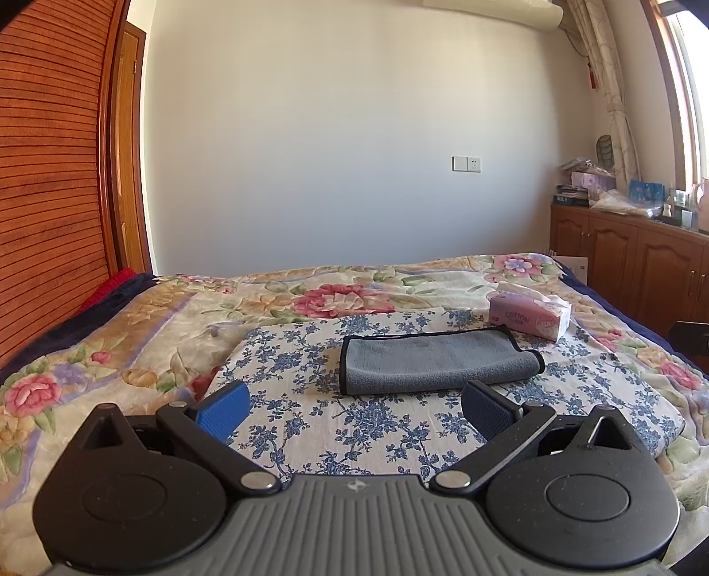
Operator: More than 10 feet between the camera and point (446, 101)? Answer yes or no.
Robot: no
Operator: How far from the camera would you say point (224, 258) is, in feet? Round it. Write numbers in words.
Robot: six feet
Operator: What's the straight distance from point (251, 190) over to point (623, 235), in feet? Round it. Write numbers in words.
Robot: seven feet
